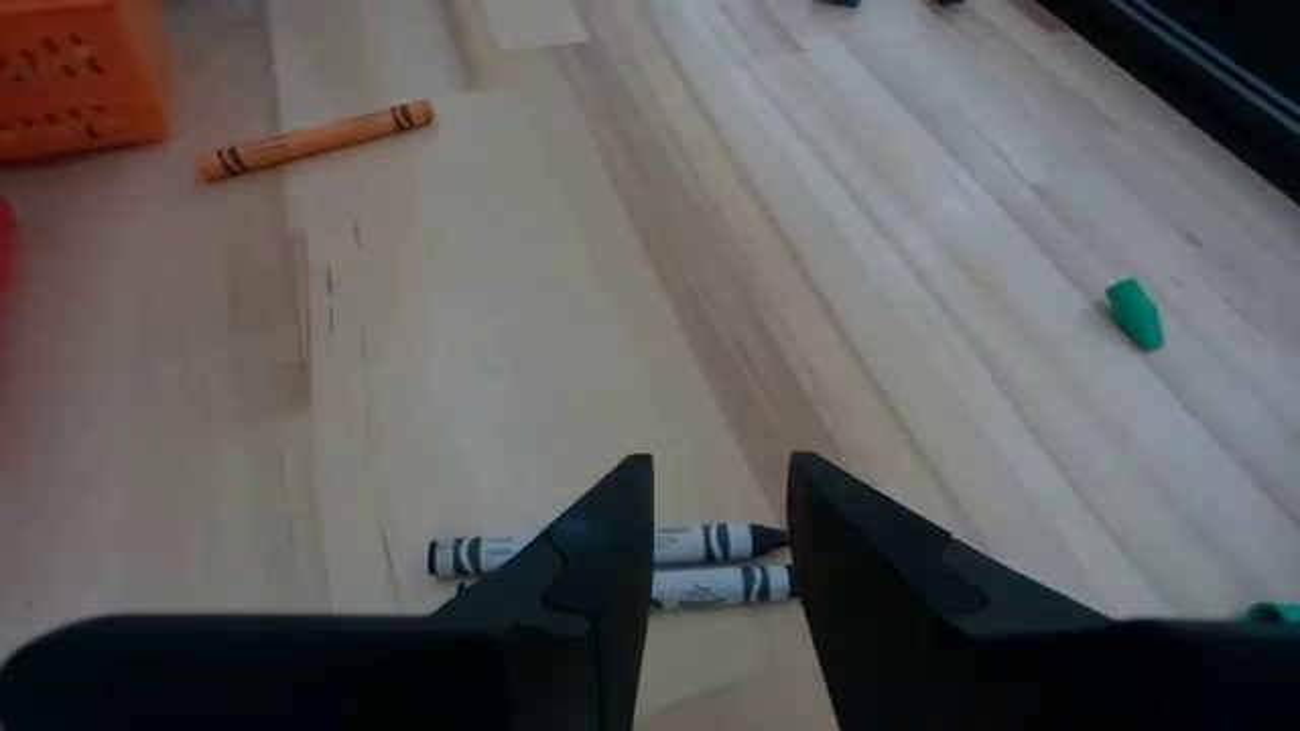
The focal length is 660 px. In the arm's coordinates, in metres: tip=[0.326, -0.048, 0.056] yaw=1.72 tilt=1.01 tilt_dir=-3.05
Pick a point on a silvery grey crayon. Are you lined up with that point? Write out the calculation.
Silvery grey crayon: pixel (716, 541)
Spot straight below the gripper: (681, 599)
Gap right in the image: about 0.009 m
Gap up in the image: about 0.014 m
Image right, in the arm's axes = (cos(yaw), sin(yaw)) = (cos(1.72), sin(1.72)) = (-0.149, 0.989)
Image up, in the arm's axes = (-sin(yaw), cos(yaw)) = (-0.989, -0.149)
Move = gap right * image right + gap up * image up = 0.009 * (-0.149, 0.989) + 0.014 * (-0.989, -0.149) = (-0.015, 0.007) m
New position = tip + move = (0.326, -0.048) + (-0.015, 0.007) = (0.311, -0.041) m
Distance to move = sqrt((-0.015)^2 + 0.007^2) = 0.017 m
Lined up (within 0.02 m)? 0.017 < 0.02, so yes
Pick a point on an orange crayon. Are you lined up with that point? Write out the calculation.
Orange crayon: pixel (254, 155)
Spot straight below the gripper: (681, 599)
Gap right in the image: about -0.149 m
Gap up in the image: about 0.148 m
Image right, in the arm's axes = (cos(yaw), sin(yaw)) = (cos(1.72), sin(1.72)) = (-0.149, 0.989)
Image up, in the arm's axes = (-sin(yaw), cos(yaw)) = (-0.989, -0.149)
Move = gap right * image right + gap up * image up = -0.149 * (-0.149, 0.989) + 0.148 * (-0.989, -0.149) = (-0.124, -0.169) m
New position = tip + move = (0.326, -0.048) + (-0.124, -0.169) = (0.202, -0.217) m
Distance to move = sqrt((-0.124)^2 + (-0.169)^2) = 0.210 m
Lined up (within 0.02 m)? 0.210 >= 0.02, so no
